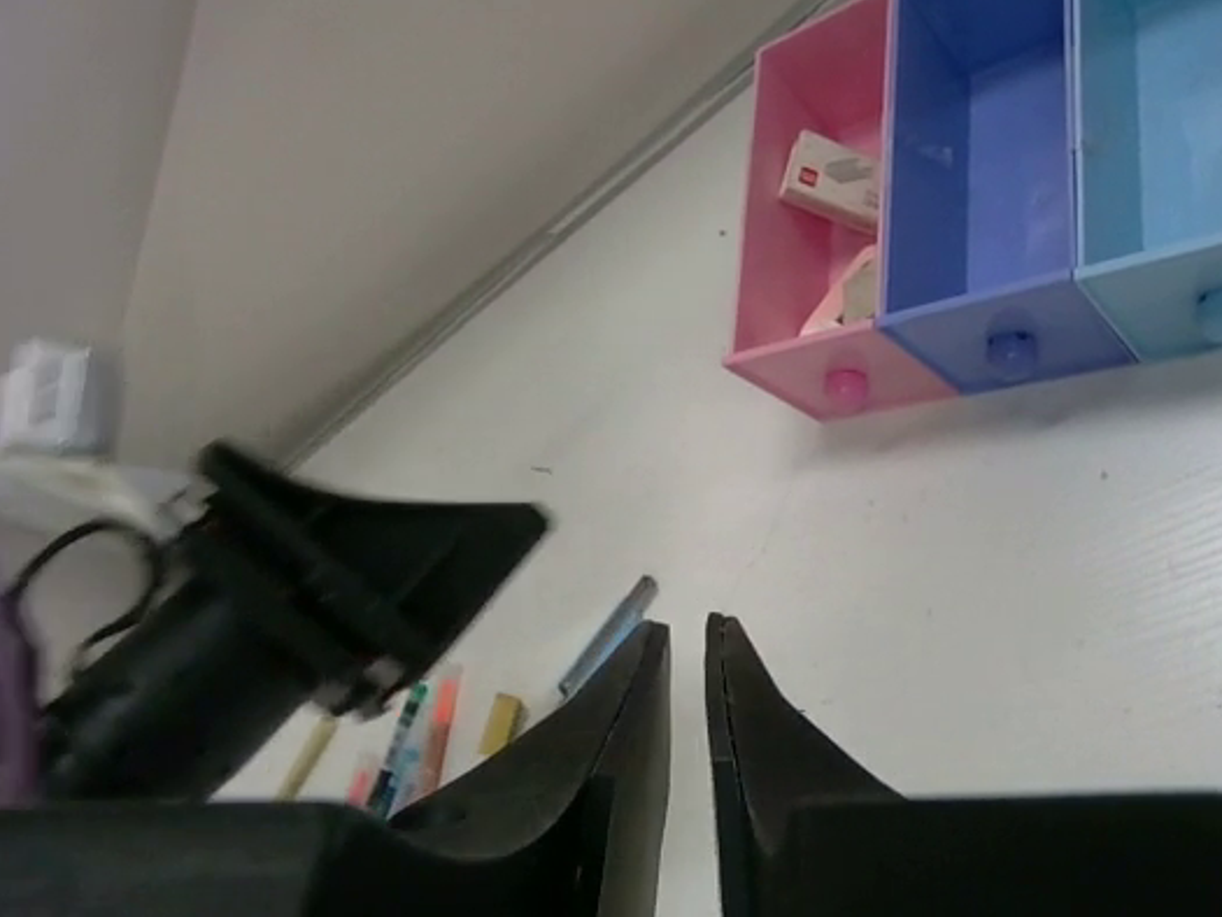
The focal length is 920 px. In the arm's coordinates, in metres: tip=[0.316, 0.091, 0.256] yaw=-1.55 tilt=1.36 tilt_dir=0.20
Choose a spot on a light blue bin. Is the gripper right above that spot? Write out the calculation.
Light blue bin: at (1211, 152)
Where the gripper would land: (1150, 783)
Offset right in the image ≈ 0.072 m
Offset up in the image ≈ 0.227 m
Image right, in the arm's axes = (cos(yaw), sin(yaw)) = (cos(-1.55), sin(-1.55)) = (0.021, -1.000)
Image up, in the arm's axes = (-sin(yaw), cos(yaw)) = (1.000, 0.021)
Move = offset right × image right + offset up × image up = 0.072 × (0.021, -1.000) + 0.227 × (1.000, 0.021) = (0.229, -0.067) m
New position = tip + move = (0.316, 0.091) + (0.229, -0.067) = (0.545, 0.024) m
Length of the move = √(0.229² + (-0.067)²) = 0.239 m
Lined up (within 0.02 m)? 0.239 ≥ 0.02, so no
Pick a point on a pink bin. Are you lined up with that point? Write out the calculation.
Pink bin: at (822, 80)
Where the gripper would land: (1150, 783)
Offset right in the image ≈ -0.070 m
Offset up in the image ≈ 0.332 m
Image right, in the arm's axes = (cos(yaw), sin(yaw)) = (cos(-1.55), sin(-1.55)) = (0.021, -1.000)
Image up, in the arm's axes = (-sin(yaw), cos(yaw)) = (1.000, 0.021)
Move = offset right × image right + offset up × image up = -0.070 × (0.021, -1.000) + 0.332 × (1.000, 0.021) = (0.331, 0.077) m
New position = tip + move = (0.316, 0.091) + (0.331, 0.077) = (0.647, 0.168) m
Length of the move = √(0.331² + 0.077²) = 0.340 m
Lined up (within 0.02 m)? 0.340 ≥ 0.02, so no
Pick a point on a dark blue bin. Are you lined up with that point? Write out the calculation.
Dark blue bin: at (983, 301)
Where the gripper would land: (1150, 783)
Offset right in the image ≈ -0.002 m
Offset up in the image ≈ 0.155 m
Image right, in the arm's axes = (cos(yaw), sin(yaw)) = (cos(-1.55), sin(-1.55)) = (0.021, -1.000)
Image up, in the arm's axes = (-sin(yaw), cos(yaw)) = (1.000, 0.021)
Move = offset right × image right + offset up × image up = -0.002 × (0.021, -1.000) + 0.155 × (1.000, 0.021) = (0.155, 0.005) m
New position = tip + move = (0.316, 0.091) + (0.155, 0.005) = (0.471, 0.096) m
Length of the move = √(0.155² + 0.005²) = 0.155 m
Lined up (within 0.02 m)? 0.155 ≥ 0.02, so no
